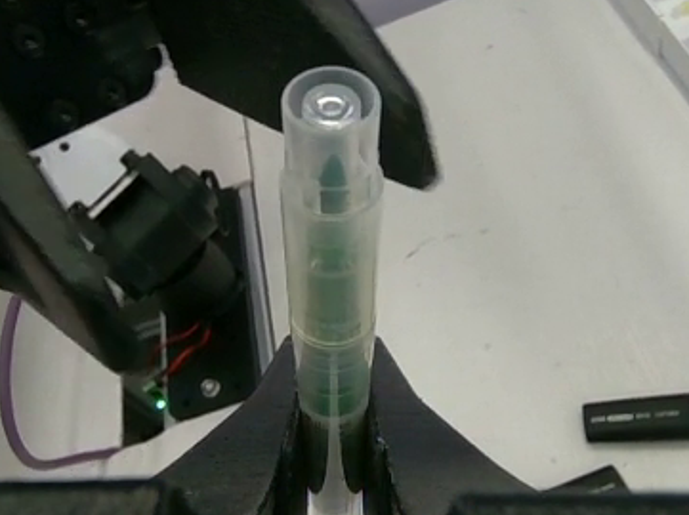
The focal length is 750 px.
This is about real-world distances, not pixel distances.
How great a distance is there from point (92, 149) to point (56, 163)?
0.023 m

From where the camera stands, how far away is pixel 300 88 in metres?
0.072

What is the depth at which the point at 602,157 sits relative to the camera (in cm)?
55.0

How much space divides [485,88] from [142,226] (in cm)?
31.3

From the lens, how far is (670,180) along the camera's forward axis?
1.710 feet

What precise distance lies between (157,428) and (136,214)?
16.7 centimetres

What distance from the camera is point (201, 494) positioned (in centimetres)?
7.5

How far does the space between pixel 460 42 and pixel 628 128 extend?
0.180 m

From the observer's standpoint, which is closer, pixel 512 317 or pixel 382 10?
pixel 512 317

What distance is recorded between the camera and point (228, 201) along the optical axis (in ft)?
2.077

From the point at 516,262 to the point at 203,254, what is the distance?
221 mm

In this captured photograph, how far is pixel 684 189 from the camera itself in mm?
514

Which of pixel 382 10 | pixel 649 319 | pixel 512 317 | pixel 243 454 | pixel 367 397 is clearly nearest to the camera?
pixel 243 454

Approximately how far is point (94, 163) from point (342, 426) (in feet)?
1.276

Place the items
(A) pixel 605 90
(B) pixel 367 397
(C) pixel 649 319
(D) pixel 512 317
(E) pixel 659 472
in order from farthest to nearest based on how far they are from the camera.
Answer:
(A) pixel 605 90, (D) pixel 512 317, (C) pixel 649 319, (E) pixel 659 472, (B) pixel 367 397

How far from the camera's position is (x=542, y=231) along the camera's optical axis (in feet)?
1.749

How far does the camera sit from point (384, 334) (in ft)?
1.745

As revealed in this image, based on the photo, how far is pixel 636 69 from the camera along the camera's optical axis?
22.91 inches

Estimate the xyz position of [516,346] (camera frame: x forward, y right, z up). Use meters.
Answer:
(0.494, 0.113, -0.058)

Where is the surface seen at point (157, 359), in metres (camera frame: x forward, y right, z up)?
(0.576, -0.143, -0.078)

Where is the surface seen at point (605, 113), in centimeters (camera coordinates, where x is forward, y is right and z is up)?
(57.0, 20.0, 11.0)

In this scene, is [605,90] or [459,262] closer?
[459,262]

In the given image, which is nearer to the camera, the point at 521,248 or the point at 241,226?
the point at 521,248
